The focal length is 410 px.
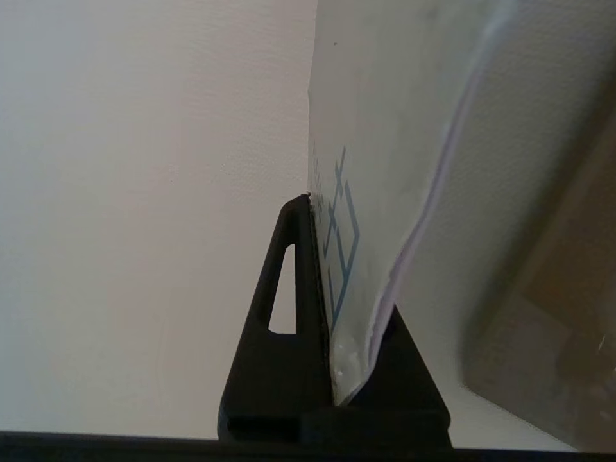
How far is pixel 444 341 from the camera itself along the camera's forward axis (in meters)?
0.157

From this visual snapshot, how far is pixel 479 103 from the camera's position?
120mm

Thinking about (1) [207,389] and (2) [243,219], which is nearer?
(2) [243,219]

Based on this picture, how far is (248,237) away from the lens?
0.187 meters

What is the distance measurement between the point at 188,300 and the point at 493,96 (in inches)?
7.15

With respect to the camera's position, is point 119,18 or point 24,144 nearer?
point 119,18

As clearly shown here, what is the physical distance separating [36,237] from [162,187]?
175 millimetres

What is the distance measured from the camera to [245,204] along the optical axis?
0.180 meters

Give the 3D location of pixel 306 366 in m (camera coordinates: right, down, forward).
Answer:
(0.000, 0.026, 0.078)

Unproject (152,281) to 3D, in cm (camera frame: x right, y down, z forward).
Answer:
(-9.5, 3.1, 24.4)

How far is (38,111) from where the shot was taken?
0.771ft

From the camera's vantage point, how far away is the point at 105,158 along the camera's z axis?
0.219 metres

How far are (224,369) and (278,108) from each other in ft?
0.527

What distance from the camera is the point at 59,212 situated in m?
0.270

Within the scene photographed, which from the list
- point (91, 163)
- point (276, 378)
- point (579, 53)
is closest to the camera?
point (276, 378)

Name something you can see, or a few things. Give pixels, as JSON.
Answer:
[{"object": "card", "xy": [387, 129]}]

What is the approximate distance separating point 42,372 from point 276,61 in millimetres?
456

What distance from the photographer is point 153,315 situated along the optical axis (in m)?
0.259
